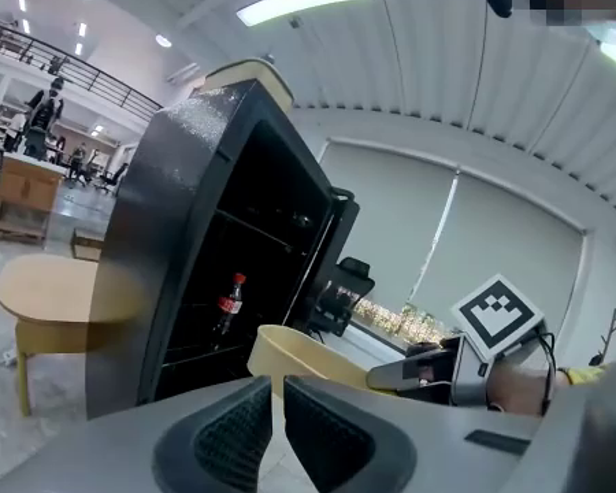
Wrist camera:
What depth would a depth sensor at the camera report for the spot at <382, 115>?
Approx. 231.0 cm
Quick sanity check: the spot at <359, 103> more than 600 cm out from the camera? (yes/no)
No
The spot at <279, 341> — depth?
Approx. 24.8 cm
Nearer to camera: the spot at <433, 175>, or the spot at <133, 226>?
The spot at <133, 226>
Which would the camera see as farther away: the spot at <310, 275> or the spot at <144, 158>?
The spot at <310, 275>
